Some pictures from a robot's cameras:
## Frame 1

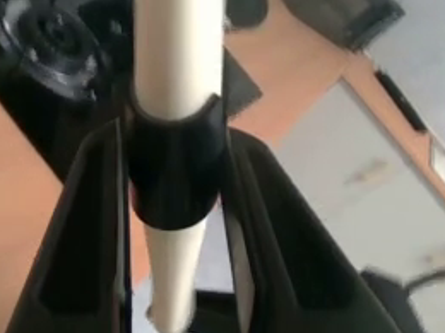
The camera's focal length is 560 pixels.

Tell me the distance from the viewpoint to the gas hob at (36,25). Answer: 66 cm
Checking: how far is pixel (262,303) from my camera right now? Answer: 8 cm
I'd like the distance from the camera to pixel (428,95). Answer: 196 cm
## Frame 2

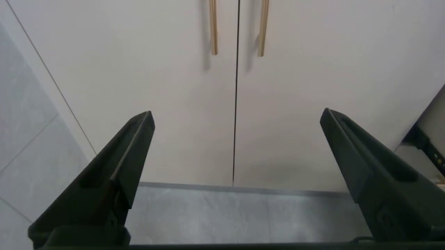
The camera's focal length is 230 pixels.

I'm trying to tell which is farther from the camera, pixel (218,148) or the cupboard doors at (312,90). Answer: pixel (218,148)
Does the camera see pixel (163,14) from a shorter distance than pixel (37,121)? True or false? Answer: true
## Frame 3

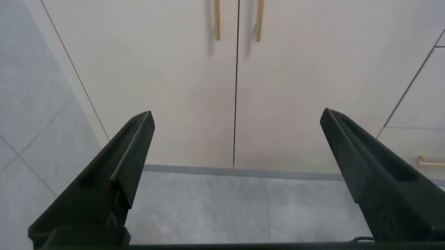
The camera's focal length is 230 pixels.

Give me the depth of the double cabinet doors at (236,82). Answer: 54 cm
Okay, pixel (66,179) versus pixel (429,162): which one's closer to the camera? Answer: pixel (66,179)
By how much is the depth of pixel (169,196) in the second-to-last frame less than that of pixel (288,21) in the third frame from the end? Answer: 75 cm
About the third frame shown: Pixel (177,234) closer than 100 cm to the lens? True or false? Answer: true
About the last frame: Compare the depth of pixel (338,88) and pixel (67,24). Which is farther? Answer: pixel (338,88)
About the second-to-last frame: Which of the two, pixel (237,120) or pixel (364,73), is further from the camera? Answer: pixel (237,120)
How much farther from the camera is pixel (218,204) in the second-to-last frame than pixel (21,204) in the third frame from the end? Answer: 25 cm
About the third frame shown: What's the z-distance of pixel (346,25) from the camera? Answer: 44 cm
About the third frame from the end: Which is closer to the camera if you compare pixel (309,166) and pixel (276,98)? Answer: pixel (276,98)
